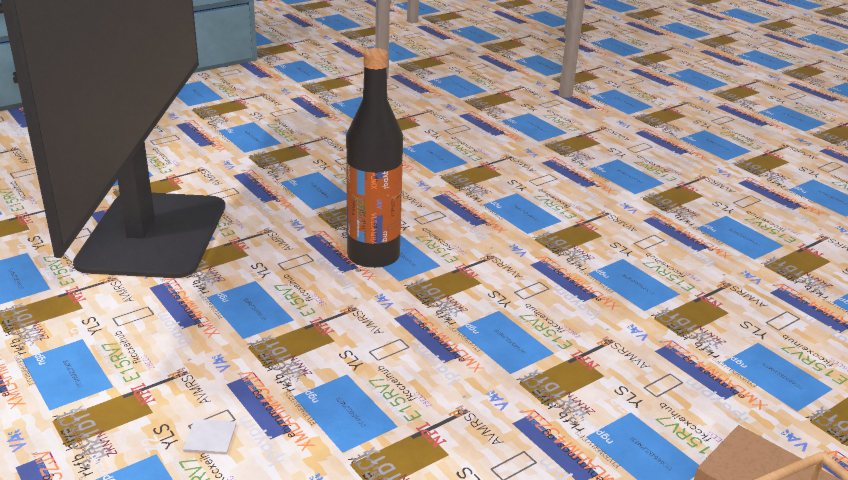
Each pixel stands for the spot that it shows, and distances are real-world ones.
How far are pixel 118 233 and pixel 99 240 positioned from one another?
0.096ft

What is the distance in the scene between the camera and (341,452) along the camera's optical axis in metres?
0.97

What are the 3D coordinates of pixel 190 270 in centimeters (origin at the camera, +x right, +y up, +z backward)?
(-31.8, -4.2, -123.6)

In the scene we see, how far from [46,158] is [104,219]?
0.41 m

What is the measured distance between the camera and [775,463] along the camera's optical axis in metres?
0.95

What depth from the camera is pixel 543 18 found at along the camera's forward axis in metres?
2.27

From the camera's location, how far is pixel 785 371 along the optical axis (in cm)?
111.1

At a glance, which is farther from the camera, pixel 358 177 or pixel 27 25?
pixel 358 177

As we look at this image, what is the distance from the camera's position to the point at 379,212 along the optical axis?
4.030 ft

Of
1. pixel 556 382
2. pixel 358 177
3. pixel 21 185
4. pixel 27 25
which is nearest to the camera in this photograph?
pixel 27 25

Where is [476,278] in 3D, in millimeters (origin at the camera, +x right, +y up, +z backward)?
(73, -53, -1260)

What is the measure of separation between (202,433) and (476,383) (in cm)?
31.7

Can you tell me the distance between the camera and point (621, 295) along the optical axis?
1.24 m

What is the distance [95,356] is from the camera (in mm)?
1087

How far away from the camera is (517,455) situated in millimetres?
973

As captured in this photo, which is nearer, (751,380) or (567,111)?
(751,380)

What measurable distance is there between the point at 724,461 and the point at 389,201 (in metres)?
0.54
